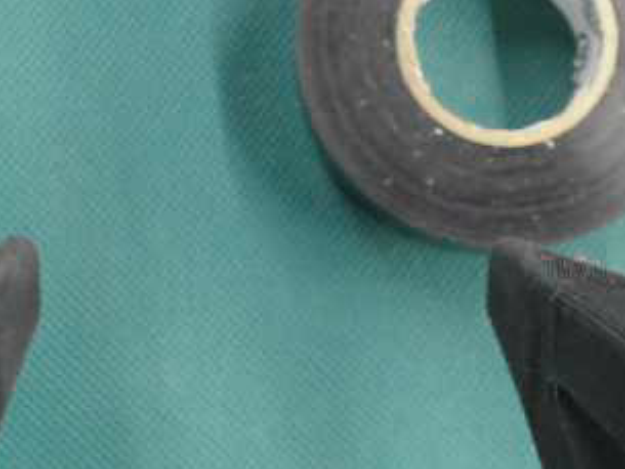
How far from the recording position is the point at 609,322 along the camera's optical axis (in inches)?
5.02

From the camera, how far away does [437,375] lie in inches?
9.03

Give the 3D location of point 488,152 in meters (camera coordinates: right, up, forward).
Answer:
(0.029, 0.013, 0.215)

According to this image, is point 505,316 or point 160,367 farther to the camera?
point 160,367

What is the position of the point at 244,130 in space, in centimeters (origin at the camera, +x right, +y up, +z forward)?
(-1.2, 1.9, 23.2)

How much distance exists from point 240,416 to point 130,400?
0.064 ft

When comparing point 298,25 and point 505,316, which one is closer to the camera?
point 505,316

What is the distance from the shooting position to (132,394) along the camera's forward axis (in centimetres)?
22.7

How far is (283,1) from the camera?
23.4 centimetres

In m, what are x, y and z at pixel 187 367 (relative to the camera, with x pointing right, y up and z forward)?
(-0.022, -0.023, 0.228)

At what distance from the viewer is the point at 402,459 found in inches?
8.97

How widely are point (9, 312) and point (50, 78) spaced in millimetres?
87

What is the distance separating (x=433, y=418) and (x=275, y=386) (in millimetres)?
28

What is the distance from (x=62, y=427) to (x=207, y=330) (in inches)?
1.20

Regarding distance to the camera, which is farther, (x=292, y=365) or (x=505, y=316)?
(x=292, y=365)

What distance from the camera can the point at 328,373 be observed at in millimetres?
229

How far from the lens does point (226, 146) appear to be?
231 mm

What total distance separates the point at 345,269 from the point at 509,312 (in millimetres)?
73

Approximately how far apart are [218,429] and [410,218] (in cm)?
5.0

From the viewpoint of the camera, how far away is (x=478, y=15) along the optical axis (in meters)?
0.235

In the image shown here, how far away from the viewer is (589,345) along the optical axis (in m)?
0.131
